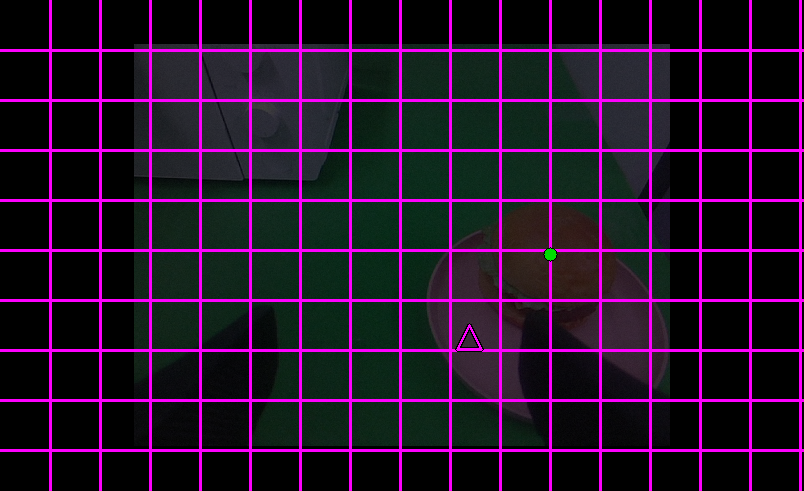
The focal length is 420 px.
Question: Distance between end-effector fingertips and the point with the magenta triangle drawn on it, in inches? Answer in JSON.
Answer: {"value_in": 10.7}

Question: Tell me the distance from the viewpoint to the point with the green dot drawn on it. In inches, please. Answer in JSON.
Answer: {"value_in": 13.4}

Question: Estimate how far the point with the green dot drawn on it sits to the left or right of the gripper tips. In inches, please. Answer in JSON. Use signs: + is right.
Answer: {"right_in": 4.9}

